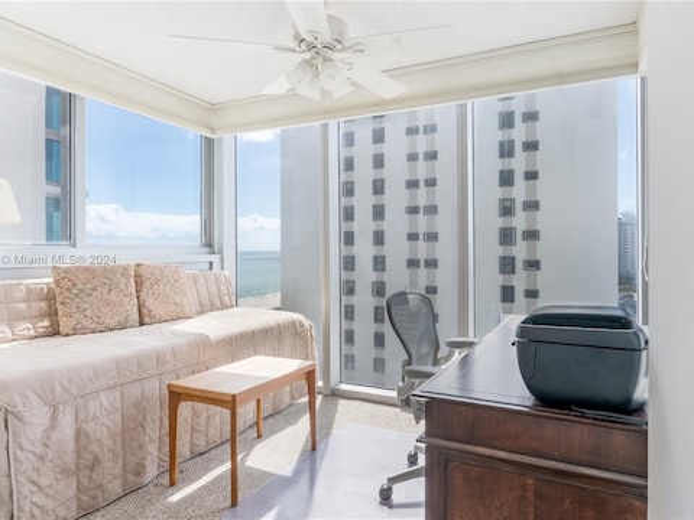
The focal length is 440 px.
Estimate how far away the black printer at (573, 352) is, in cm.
102.5
